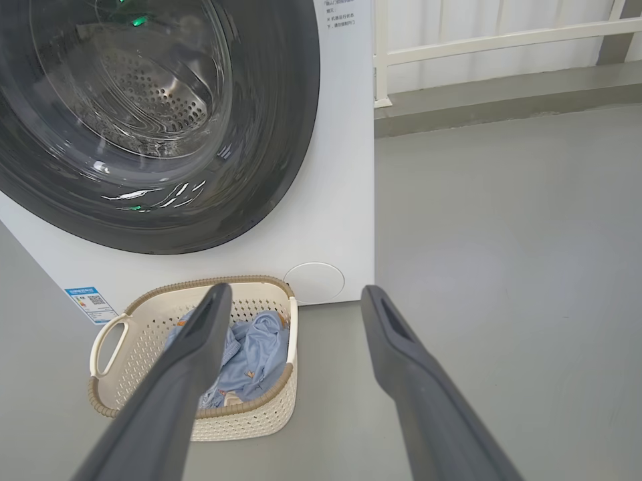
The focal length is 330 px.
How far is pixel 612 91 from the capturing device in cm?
107.9

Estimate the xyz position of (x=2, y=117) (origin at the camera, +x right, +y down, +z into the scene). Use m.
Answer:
(-0.381, -0.148, 0.352)

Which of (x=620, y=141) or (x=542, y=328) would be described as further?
(x=620, y=141)

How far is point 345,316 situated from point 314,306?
0.061 meters

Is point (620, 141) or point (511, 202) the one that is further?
point (620, 141)

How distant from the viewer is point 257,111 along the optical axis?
1.136ft

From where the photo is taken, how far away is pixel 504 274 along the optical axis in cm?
63.0

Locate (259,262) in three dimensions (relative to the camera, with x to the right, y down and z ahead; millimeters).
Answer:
(-99, 35, 526)

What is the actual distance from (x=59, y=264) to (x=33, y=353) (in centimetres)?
25.2

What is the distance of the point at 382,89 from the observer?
3.712 feet

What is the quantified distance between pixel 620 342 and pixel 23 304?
45.89 inches

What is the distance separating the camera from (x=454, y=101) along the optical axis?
1.152 metres

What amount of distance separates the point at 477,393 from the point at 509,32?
1127 mm

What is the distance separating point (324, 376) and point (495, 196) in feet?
1.947

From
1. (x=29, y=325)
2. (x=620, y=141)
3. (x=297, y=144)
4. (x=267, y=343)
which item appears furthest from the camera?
(x=620, y=141)

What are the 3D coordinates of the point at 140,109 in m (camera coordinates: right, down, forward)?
(-0.235, -0.172, 0.412)

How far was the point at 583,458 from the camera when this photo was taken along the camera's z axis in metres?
0.401

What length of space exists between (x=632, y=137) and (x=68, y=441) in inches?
56.35

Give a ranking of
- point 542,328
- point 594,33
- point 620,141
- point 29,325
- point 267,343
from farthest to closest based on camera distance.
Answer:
point 594,33
point 620,141
point 29,325
point 542,328
point 267,343

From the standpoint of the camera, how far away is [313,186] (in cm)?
44.4

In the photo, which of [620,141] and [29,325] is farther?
[620,141]

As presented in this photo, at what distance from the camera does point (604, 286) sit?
58.5 centimetres

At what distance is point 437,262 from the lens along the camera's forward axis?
2.215 feet
